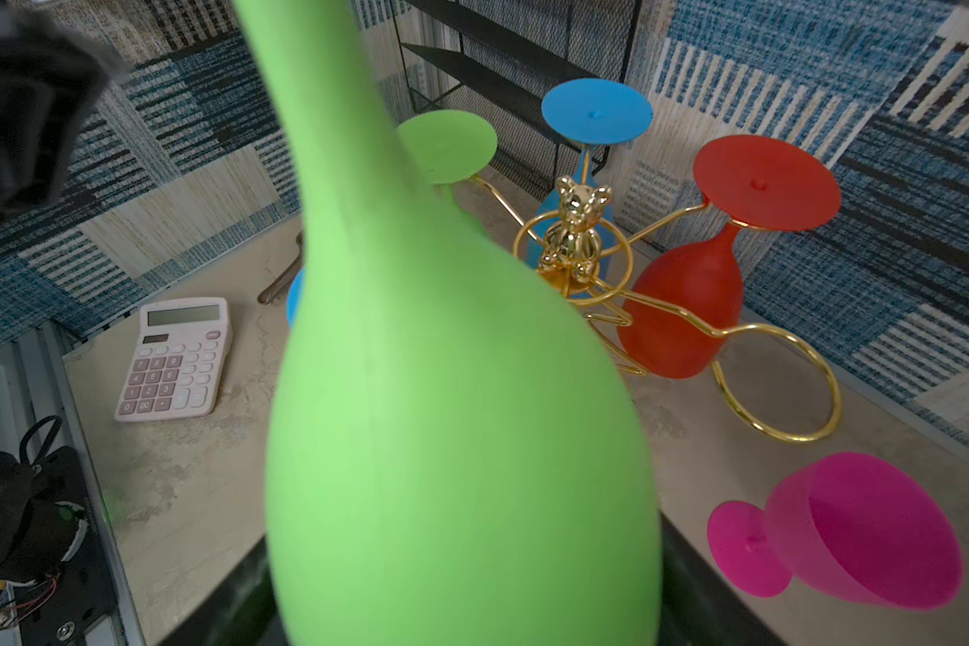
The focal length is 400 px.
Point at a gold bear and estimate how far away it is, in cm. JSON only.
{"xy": [573, 243], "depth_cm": 20.9}
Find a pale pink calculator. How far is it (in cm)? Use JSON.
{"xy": [169, 387], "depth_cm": 49.4}
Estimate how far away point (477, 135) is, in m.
0.269
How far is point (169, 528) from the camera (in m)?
0.420
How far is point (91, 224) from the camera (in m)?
0.556
